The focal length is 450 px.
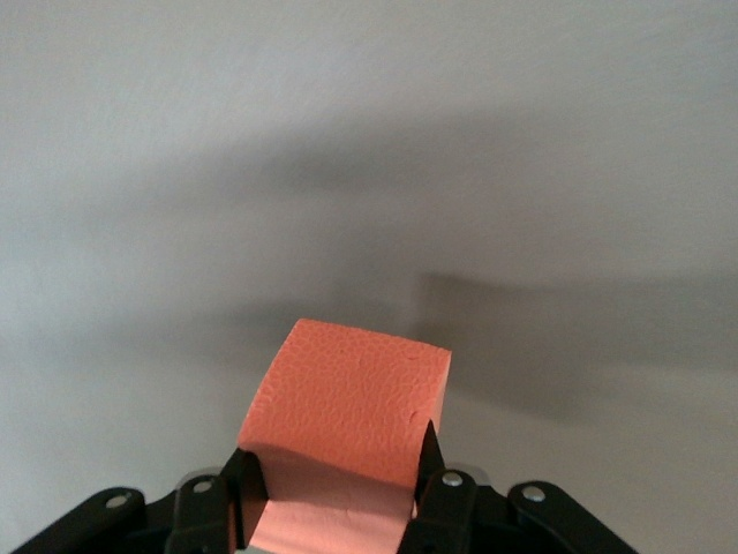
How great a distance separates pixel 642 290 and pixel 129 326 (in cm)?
31.8

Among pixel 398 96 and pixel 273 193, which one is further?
pixel 273 193

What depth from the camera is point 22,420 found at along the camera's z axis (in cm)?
42.6

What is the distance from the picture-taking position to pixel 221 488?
11.3 centimetres

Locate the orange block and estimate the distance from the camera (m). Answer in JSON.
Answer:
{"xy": [347, 421], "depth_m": 0.131}

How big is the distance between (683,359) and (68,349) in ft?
1.366

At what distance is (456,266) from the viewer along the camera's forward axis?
0.711ft

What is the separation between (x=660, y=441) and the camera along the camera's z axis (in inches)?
8.51

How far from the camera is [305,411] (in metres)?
0.134

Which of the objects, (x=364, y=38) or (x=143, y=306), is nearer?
(x=364, y=38)

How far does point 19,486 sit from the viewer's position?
475 mm

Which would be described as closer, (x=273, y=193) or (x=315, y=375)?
(x=315, y=375)

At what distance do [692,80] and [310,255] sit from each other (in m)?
0.180

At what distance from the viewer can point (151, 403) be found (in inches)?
13.68

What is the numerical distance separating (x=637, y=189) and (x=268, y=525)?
0.604 feet

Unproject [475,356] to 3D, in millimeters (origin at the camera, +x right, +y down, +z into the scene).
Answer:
(54, 40, 233)

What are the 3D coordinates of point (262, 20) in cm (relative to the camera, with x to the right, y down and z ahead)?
(-4.9, -11.7, 20.0)

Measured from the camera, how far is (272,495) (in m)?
0.135
